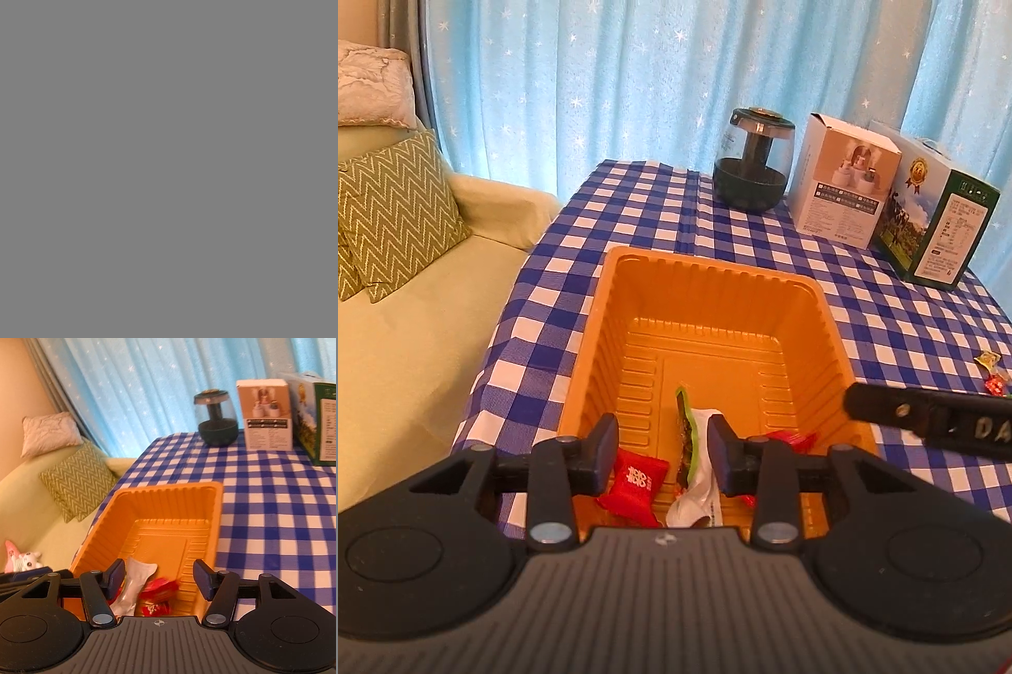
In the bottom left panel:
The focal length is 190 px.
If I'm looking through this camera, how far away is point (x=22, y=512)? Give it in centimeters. Roughly 96.4 cm from the viewpoint.
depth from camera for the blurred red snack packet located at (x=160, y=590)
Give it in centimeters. Depth: 23.8 cm.
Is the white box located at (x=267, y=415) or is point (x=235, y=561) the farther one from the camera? It would be the white box located at (x=267, y=415).
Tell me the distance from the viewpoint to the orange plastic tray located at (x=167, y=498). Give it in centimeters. Somewhere near 35.7 cm.
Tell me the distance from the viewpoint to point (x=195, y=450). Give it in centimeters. Somewhere near 57.6 cm.
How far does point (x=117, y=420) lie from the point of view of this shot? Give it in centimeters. Its depth is about 113.2 cm.
